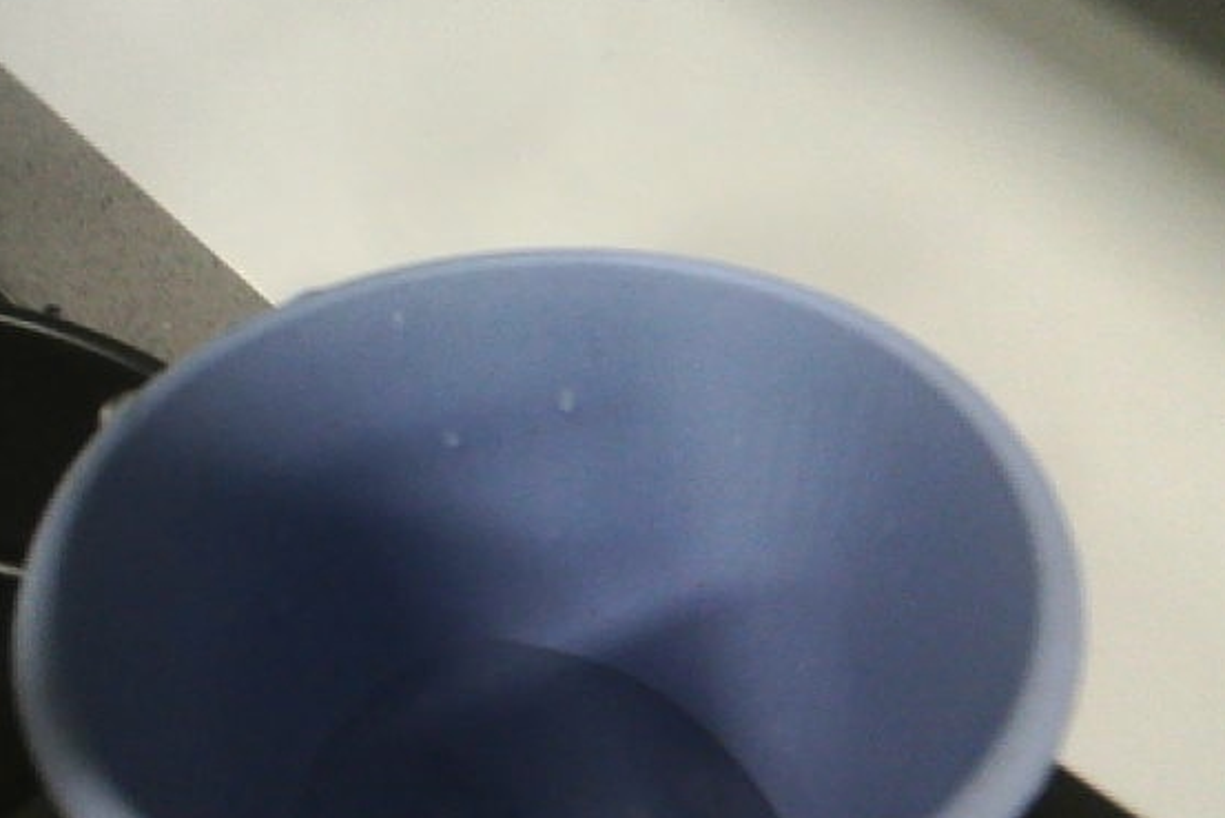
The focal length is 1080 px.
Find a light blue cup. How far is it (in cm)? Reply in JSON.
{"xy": [570, 506], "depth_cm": 13.8}
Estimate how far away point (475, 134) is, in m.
0.407
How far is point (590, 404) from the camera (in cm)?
13.1
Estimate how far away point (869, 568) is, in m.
0.119
